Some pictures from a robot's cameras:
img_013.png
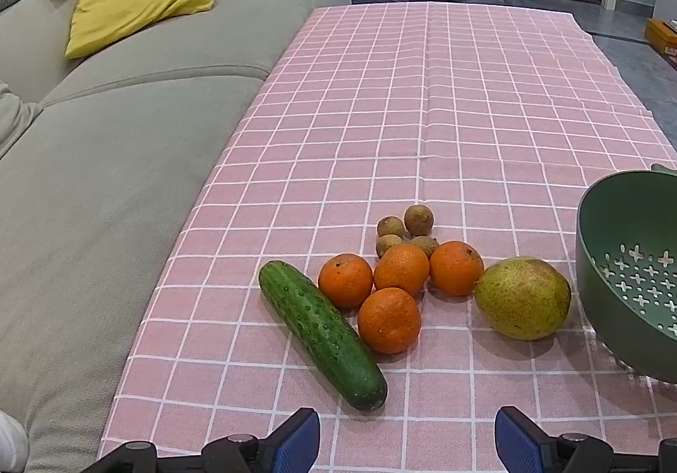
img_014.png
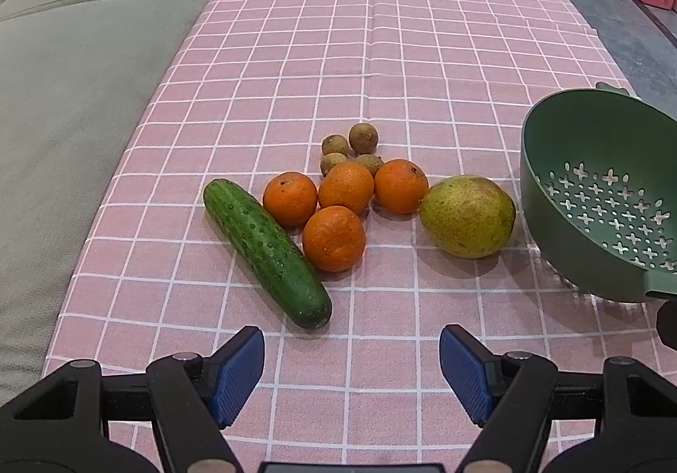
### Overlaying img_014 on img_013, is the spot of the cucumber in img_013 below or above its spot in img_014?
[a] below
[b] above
a

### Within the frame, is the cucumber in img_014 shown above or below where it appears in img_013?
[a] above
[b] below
a

